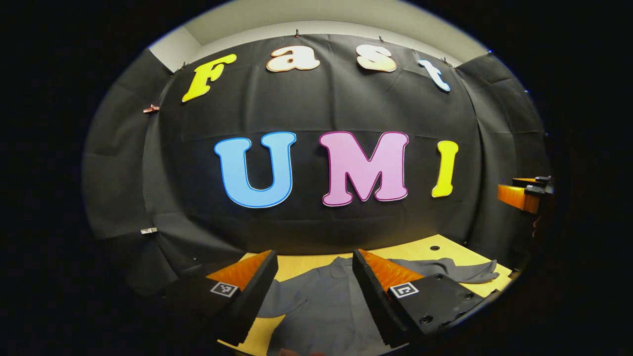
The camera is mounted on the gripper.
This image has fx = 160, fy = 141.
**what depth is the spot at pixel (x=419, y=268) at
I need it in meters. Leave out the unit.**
0.460

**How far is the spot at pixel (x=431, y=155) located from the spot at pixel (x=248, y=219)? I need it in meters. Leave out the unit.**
0.895

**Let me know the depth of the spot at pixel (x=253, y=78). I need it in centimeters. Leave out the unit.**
51.8

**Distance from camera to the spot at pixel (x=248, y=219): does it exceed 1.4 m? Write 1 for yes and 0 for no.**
0

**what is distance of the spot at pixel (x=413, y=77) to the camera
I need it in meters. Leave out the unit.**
0.520

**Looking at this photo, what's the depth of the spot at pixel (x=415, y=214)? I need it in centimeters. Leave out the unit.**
63.6

